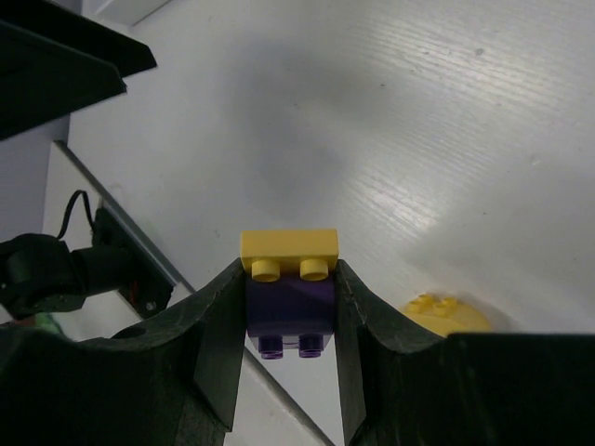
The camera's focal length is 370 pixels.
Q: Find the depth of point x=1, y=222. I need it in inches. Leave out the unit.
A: 25.1
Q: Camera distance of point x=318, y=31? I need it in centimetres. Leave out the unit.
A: 27.5
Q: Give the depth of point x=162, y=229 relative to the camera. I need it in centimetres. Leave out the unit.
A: 44.9
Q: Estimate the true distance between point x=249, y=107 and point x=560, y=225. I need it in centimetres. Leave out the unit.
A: 25.5
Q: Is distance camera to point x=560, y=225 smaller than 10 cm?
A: no
